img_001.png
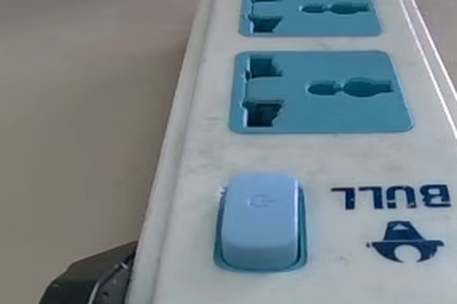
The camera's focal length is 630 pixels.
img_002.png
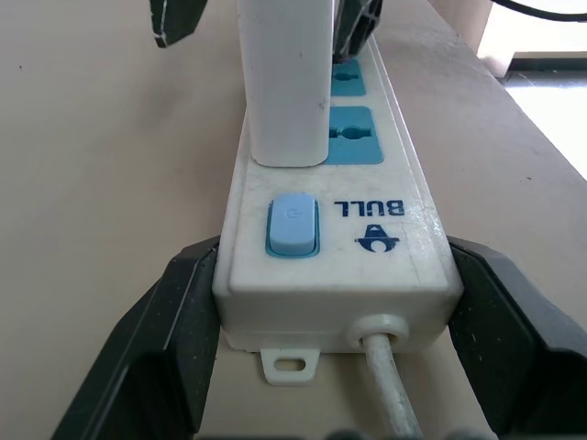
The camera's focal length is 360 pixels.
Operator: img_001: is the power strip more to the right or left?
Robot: right
